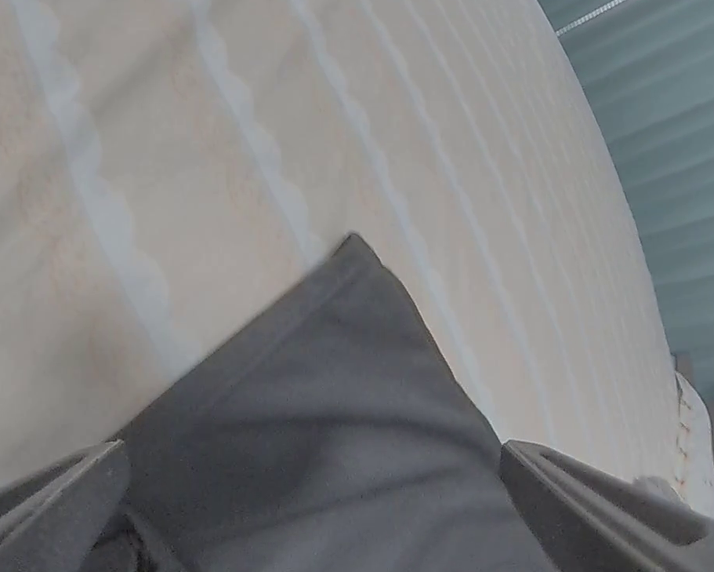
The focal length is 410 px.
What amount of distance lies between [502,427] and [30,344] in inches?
11.18

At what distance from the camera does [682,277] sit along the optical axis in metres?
1.167

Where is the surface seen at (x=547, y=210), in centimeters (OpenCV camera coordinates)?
(21.9, -8.3, 44.3)

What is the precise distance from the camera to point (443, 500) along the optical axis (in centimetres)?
21.3

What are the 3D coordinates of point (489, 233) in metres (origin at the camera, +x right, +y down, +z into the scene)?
(0.106, -0.041, 0.319)

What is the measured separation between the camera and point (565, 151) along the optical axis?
587 mm

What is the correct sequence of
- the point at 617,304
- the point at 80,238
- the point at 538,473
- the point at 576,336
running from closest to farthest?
the point at 538,473 < the point at 80,238 < the point at 576,336 < the point at 617,304

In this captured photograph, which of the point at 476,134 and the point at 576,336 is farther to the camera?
the point at 576,336

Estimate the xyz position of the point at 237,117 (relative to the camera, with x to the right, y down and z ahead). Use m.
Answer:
(-0.053, -0.076, 0.169)

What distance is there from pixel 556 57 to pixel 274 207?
3.212ft

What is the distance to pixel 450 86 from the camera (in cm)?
33.2

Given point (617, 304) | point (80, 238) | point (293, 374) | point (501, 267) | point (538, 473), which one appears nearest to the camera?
point (538, 473)

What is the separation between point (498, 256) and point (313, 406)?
0.217m

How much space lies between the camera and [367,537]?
173 mm

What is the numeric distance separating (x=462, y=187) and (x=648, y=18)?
117.4cm

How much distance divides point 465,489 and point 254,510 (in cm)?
14.0

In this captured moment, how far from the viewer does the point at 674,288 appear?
1201mm

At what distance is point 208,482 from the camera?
0.421 feet

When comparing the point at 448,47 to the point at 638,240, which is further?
the point at 638,240

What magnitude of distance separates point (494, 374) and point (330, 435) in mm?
160

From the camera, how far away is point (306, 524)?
0.152 m

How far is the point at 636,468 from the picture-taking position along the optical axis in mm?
592

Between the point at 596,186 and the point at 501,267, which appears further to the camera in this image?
the point at 596,186
